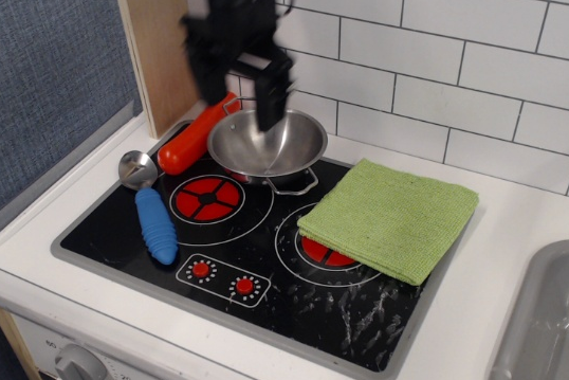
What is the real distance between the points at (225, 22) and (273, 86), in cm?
5.3
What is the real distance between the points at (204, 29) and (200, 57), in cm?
2.3
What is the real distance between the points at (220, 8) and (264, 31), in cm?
4.2
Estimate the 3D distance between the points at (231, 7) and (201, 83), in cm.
8.7
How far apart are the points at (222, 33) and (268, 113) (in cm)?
6.5
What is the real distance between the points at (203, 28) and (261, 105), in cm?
7.1
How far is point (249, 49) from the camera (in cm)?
45.4
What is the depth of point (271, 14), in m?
0.46
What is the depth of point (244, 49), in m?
0.45
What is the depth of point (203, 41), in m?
0.49
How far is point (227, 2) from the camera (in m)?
0.43
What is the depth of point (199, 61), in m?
0.49
